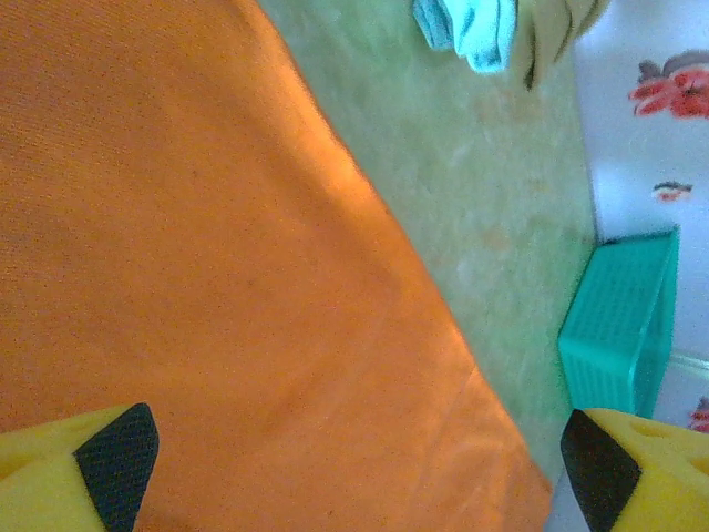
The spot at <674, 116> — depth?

about 51.1cm

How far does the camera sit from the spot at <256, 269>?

about 21.0cm

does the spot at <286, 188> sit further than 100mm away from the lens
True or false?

true

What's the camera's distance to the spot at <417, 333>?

about 33.1cm

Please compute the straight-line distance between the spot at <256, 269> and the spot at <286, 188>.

about 4.2cm

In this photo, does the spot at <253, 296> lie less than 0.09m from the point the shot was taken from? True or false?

false

